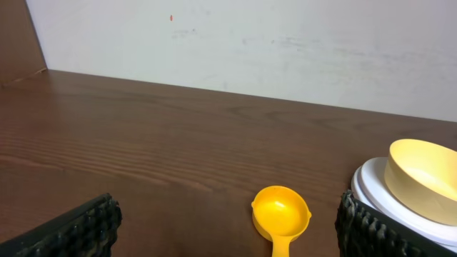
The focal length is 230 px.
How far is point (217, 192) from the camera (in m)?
0.318
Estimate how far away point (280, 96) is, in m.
0.611
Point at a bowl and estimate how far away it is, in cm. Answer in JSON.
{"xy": [421, 167], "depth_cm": 31.3}
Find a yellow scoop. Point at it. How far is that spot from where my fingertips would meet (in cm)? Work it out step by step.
Where the fingertips would meet: at (228, 211), depth ~ 9.5 cm
Yellow scoop: at (281, 214), depth ~ 29.2 cm
Ahead = object depth - fingertip depth = 29.2 - 9.5 = 19.7 cm
Right of the fingertips ~ 6.5 cm
Down from the fingertips ~ 7.4 cm
Straight-line distance = sqrt(ahead**2 + right**2 + down**2) = sqrt(19.7**2 + 6.5**2 + 7.4**2) = 22.0 cm
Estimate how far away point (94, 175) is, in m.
0.321
